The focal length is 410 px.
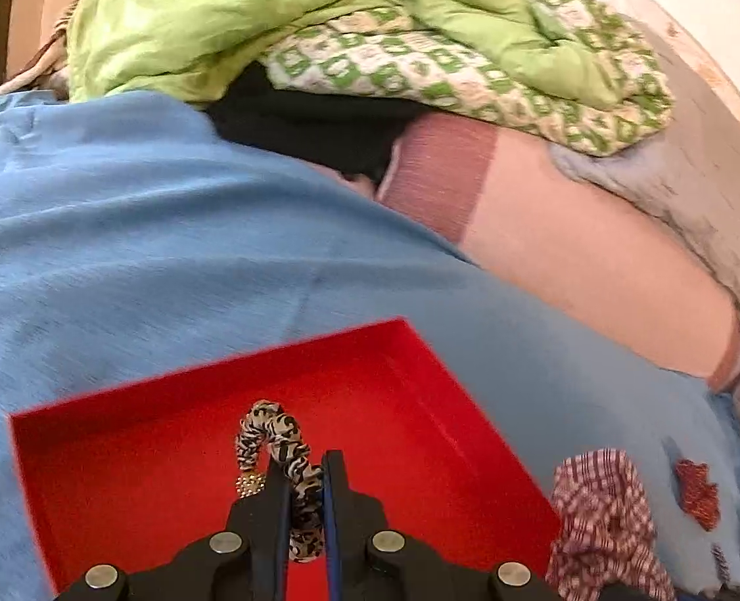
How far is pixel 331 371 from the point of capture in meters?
0.246

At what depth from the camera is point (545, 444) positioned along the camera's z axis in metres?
0.291

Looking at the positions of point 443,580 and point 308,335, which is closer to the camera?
point 443,580

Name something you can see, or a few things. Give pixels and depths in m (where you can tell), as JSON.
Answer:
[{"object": "pink bolster", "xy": [595, 249], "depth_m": 0.503}, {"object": "shallow red tray", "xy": [154, 452], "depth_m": 0.158}, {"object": "leopard-print hair tie", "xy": [275, 438]}, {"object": "blue sheet", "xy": [15, 288], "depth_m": 0.169}, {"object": "grey pillow", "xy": [705, 161]}]

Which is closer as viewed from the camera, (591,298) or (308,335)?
(308,335)

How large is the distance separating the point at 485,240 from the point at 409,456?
0.346 meters

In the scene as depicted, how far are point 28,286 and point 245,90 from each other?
0.372 meters

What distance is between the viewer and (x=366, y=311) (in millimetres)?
318

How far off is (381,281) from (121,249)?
0.214 m

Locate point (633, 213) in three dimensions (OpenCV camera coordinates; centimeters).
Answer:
(39.6, -14.2, 50.3)

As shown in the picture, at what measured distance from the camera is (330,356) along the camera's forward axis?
23.8 cm

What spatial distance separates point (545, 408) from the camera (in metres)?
0.327

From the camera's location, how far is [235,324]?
0.813ft

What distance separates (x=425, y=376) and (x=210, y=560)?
206 millimetres

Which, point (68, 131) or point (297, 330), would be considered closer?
point (297, 330)

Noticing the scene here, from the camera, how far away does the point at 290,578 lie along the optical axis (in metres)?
0.144

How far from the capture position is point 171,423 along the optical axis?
0.568 feet

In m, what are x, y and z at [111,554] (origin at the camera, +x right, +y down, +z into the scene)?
(-0.103, 0.101, 0.115)
